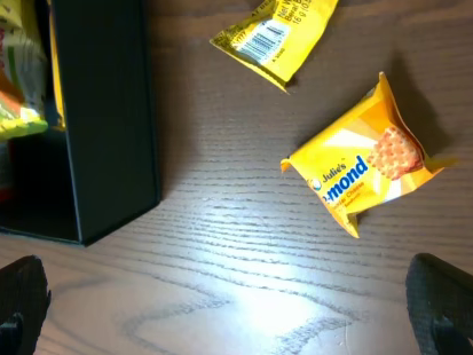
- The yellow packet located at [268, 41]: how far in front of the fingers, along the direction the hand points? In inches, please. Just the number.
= 5.0
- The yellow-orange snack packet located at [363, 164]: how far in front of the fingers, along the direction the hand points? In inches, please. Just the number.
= 4.0
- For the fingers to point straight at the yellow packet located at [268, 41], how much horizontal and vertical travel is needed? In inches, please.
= 0.9 right, 1.6 up
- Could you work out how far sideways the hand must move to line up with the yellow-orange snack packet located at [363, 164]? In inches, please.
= 2.9 right
